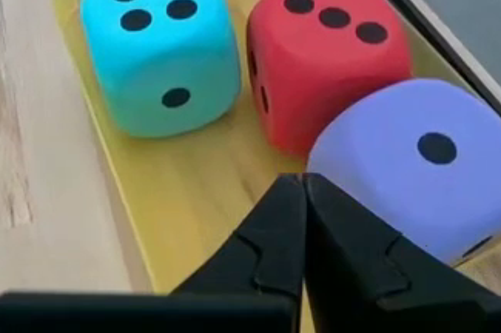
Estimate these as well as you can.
Q1. Should the gripper translate right or left in the image frame to increase separation from the cyan die?
A) right
B) left
A1. A

Q2. Toward which side edge of the image should the yellow tray at pixel (207, 236) be moved to line up with the gripper?
A) right
B) left
A2. A

Q3. Looking at this image, if the gripper moves 30 cm forward, will the fingertips travel beyond the cyan die?
A) Yes
B) No
A3. A

Q4. Judging by the image, which way, down or up, should the cyan die go to reach the yellow tray at pixel (207, 236)?
A) up
B) down
A4. B

